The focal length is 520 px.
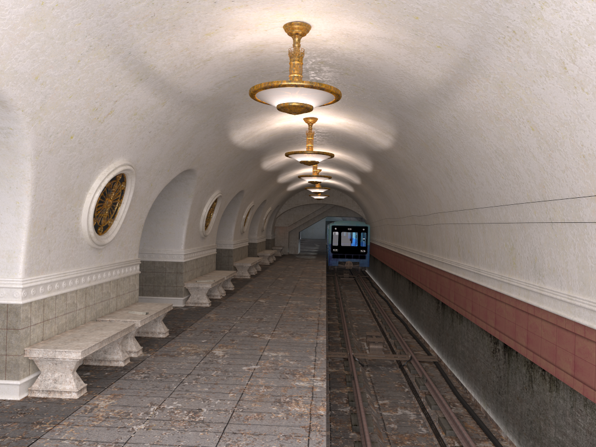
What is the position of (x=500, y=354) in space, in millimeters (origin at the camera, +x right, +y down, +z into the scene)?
(2968, 1918, 7575)

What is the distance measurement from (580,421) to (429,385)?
393 cm

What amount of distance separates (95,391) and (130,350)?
1478 mm

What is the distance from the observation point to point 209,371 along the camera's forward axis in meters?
6.42

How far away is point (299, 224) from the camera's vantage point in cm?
3136

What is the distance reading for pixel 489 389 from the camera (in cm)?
803

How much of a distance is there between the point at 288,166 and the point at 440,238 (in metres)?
7.69

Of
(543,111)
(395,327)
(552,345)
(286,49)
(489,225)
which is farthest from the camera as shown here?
(395,327)

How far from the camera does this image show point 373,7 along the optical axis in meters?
4.88

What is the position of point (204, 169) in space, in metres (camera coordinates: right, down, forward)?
(-1.90, -1.11, 10.50)

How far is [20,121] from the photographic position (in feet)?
14.8

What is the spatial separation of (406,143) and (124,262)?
17.5 ft

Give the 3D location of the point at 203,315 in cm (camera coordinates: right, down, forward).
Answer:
(-188, 183, 1028)

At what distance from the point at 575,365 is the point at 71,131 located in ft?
18.3

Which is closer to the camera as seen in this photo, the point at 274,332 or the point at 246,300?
the point at 274,332

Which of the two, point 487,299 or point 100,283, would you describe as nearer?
point 100,283

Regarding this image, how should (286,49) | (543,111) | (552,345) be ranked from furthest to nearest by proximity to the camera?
(286,49)
(552,345)
(543,111)

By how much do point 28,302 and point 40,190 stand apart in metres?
1.17

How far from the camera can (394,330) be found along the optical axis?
13.5 metres

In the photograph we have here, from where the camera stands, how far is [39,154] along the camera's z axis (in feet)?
16.4

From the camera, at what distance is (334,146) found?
1390 cm

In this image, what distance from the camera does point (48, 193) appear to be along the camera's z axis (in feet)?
17.9

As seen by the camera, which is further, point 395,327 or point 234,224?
point 234,224
